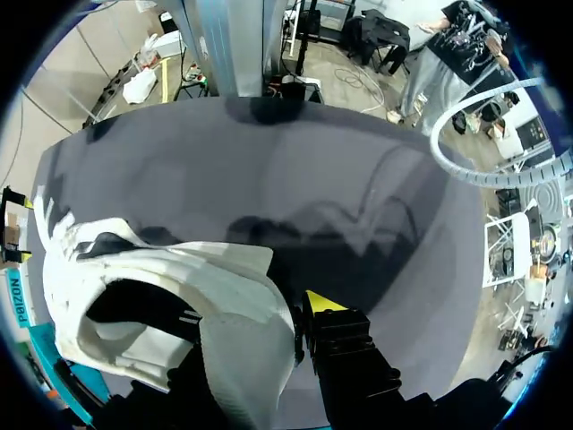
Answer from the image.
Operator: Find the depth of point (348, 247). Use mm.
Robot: 259 mm from the camera.
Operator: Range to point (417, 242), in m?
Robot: Depth: 0.270 m.
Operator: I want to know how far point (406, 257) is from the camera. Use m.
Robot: About 0.264 m from the camera.
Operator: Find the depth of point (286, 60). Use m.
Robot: Its depth is about 1.226 m.
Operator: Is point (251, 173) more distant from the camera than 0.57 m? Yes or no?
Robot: No.
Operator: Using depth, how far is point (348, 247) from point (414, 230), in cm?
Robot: Around 13.7 cm, point to point.
